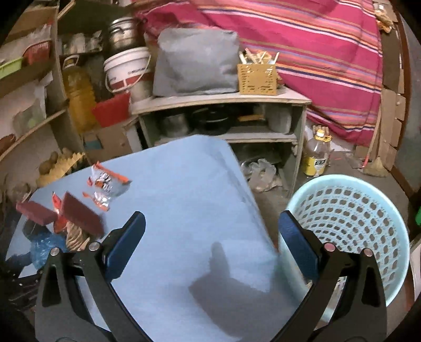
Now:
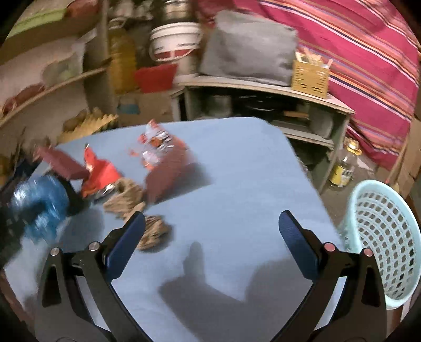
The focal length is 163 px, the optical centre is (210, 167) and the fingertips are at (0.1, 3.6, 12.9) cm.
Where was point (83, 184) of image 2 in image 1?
[54, 225]
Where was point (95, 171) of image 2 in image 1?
[62, 213]
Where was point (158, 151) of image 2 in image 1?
[103, 191]
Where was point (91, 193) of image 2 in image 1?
[62, 231]
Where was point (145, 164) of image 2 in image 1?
[96, 203]
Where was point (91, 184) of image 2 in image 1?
[60, 224]
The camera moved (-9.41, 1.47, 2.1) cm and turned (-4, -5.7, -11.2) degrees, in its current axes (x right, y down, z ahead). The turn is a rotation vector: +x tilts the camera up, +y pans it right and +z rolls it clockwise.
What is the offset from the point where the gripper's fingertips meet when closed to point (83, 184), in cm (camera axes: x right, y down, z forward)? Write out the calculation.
In image 1: (54, 225)
Lens distortion: too large to triangulate
Estimated depth ≈ 19.8 cm
Right of the camera ≈ -20.0 cm
Down from the camera ≈ 2.7 cm
Offset = (right, down, depth) - fingertips = (-20.0, 2.7, 19.8) - (0.1, 3.6, 12.9) = (-20.1, -0.9, 6.9) cm
If I closed now, would that point be between the fingertips? no
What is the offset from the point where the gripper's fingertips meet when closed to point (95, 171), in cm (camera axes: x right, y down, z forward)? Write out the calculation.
In image 1: (62, 213)
Lens distortion: too large to triangulate
Estimated depth ≈ 21.3 cm
Right of the camera ≈ -18.3 cm
Down from the camera ≈ 0.6 cm
Offset = (right, down, depth) - fingertips = (-18.3, 0.6, 21.3) - (0.1, 3.6, 12.9) = (-18.4, -3.0, 8.4) cm
If I closed now, would that point be between the fingertips? no
